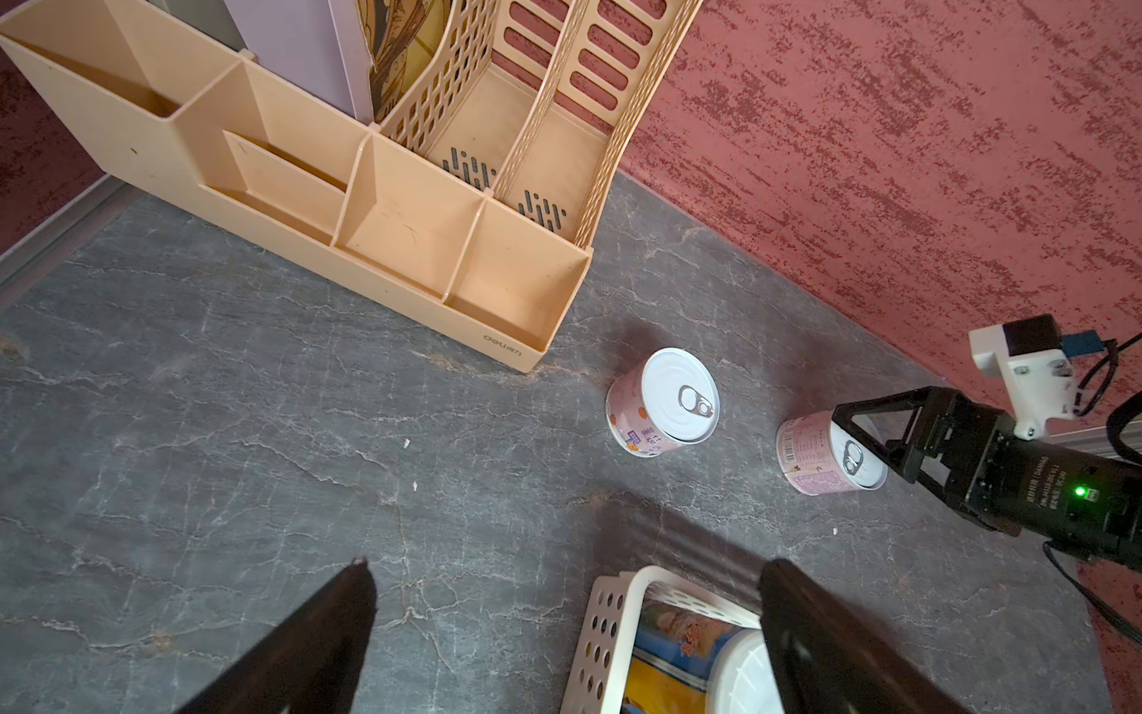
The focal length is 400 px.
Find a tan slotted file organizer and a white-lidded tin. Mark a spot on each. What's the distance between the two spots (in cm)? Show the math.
Tan slotted file organizer: pixel (442, 209), depth: about 29.1 cm
White-lidded tin: pixel (664, 405), depth: about 31.4 cm
Gap in the image plane: about 21.5 cm
Depth gap = 31.4 - 29.1 = 2.3 cm
Distance = sqrt(gap in the image plane^2 + depth gap^2) = sqrt(21.5^2 + 2.3^2) = 21.6 cm
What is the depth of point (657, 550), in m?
0.334
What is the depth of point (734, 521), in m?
0.373
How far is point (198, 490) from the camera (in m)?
0.239
